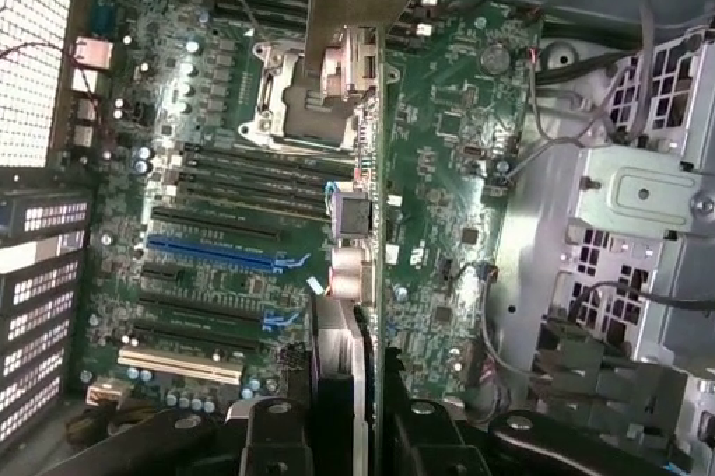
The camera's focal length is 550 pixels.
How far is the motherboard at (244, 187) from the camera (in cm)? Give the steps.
Actual size ≈ 28.8 cm
Edges: (91, 165), (500, 224)
Apparent size = √((500 − 91)² + (224 − 165)²) = 413 px
Distance = focal length × actual size ÷ apparent size = 550 × 28.8 ÷ 413 = 38.4 cm
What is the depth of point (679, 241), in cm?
31.1
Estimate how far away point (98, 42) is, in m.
0.349
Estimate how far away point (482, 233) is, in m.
0.388
